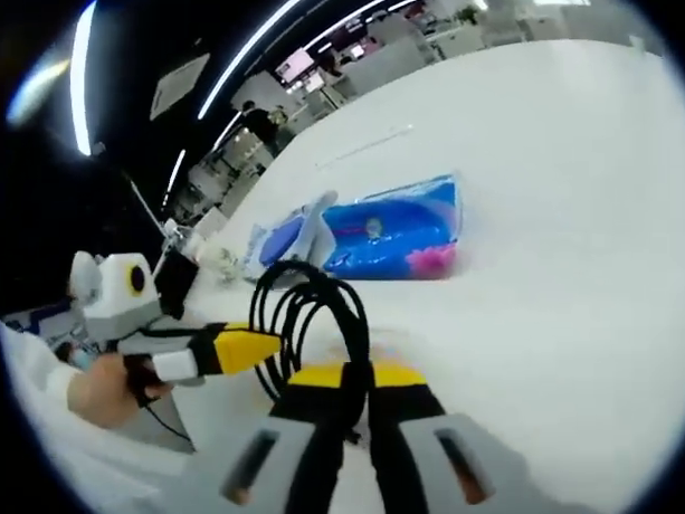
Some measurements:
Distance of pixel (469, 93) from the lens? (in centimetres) 30.0 cm
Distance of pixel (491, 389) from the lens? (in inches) 3.7 in
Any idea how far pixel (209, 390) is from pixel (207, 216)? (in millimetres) 2091 mm
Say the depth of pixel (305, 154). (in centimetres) 66.9 cm
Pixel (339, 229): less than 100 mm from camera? no
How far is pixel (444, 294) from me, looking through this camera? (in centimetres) 14.9 cm
